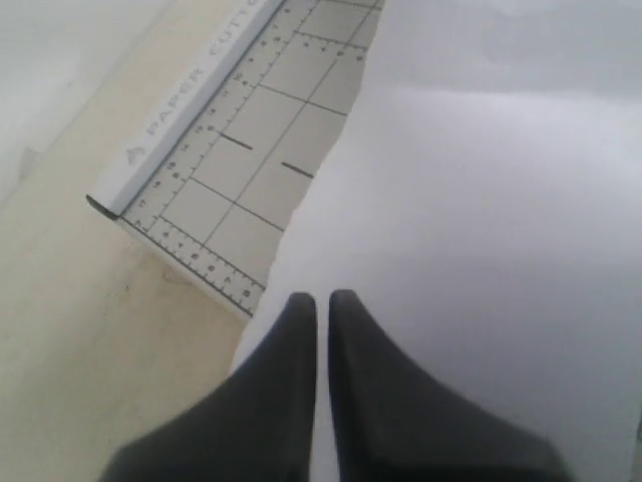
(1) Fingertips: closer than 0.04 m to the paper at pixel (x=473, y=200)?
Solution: No
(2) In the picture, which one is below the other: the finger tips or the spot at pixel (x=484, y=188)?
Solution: The finger tips
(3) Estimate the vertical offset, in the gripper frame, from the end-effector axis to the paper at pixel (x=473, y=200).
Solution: 0.023 m up
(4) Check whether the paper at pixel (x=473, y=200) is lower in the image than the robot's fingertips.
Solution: No
